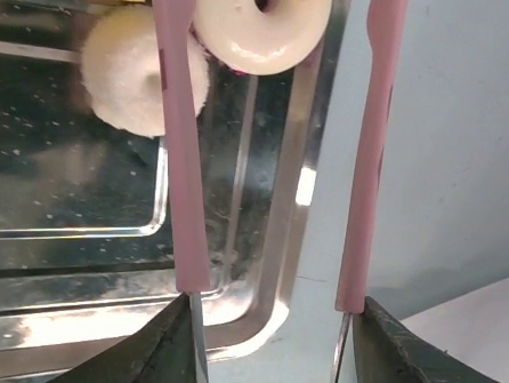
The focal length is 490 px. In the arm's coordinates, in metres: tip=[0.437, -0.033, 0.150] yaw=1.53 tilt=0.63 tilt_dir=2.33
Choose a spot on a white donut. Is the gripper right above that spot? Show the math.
White donut: pixel (260, 41)
Where the gripper would land: (163, 175)
Offset right in the picture: about 0.044 m
Offset up in the picture: about 0.066 m
Picture right, in the arm's axes = (cos(yaw), sin(yaw)) = (cos(1.53), sin(1.53)) = (0.041, 0.999)
Picture up, in the arm's axes = (-sin(yaw), cos(yaw)) = (-0.999, 0.041)
Move = offset right * picture right + offset up * picture up = 0.044 * (0.041, 0.999) + 0.066 * (-0.999, 0.041) = (-0.064, 0.047) m
Goal = tip + move = (0.437, -0.033) + (-0.064, 0.047) = (0.373, 0.014) m
Length of the move = sqrt((-0.064)^2 + 0.047^2) = 0.079 m
Lined up (within 0.02 m)? 0.079 >= 0.02, so no
